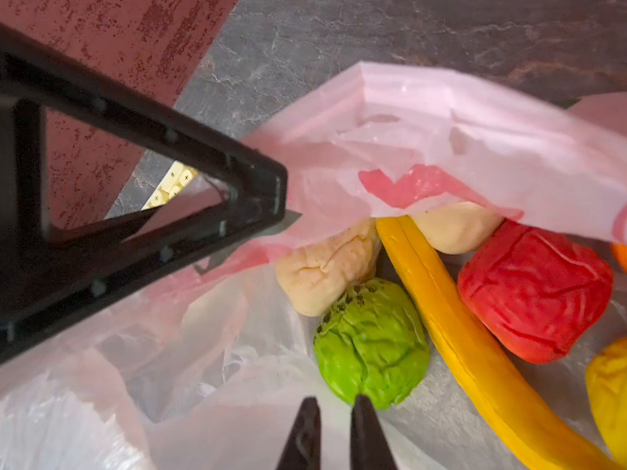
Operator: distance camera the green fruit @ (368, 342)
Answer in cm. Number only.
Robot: 22.9
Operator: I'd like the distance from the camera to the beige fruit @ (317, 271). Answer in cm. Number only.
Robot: 24.8
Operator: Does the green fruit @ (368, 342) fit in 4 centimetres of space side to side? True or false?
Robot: False.
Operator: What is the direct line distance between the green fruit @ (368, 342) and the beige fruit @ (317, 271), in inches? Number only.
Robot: 2.0
